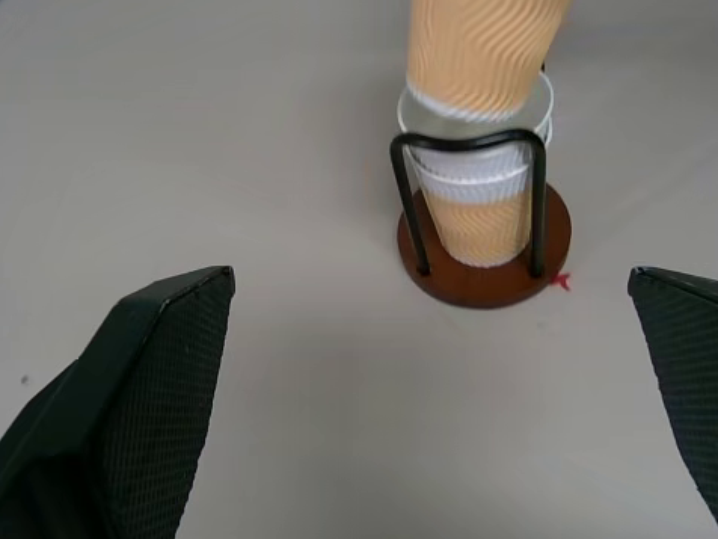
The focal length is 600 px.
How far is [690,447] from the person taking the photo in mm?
86

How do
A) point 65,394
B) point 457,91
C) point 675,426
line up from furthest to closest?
point 457,91
point 675,426
point 65,394

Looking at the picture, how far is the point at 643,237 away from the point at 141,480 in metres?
0.337

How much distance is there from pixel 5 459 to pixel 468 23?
20.8 centimetres

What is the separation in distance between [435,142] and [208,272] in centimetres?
17.6

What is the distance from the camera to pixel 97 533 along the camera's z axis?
6.3cm

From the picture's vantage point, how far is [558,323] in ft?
1.075

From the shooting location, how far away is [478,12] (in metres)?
0.213

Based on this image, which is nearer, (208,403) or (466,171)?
(208,403)

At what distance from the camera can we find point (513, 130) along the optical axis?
0.816ft

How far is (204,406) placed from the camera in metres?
0.089

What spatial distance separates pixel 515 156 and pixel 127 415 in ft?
0.746

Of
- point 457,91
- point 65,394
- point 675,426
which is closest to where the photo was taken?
point 65,394

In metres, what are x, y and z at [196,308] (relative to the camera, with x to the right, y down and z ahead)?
(-0.023, 0.006, 0.087)

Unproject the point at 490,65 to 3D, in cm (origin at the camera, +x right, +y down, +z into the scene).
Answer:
(5.2, -8.0, 23.1)

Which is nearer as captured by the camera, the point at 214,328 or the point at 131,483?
the point at 131,483

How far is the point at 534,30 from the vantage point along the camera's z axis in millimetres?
219

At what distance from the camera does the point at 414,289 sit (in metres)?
0.358

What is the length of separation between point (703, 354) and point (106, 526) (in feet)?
0.257

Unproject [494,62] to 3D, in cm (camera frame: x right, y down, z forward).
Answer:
(5.3, -8.1, 22.9)

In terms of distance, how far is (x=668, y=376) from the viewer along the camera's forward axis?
3.65 inches

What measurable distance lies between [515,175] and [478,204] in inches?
0.95
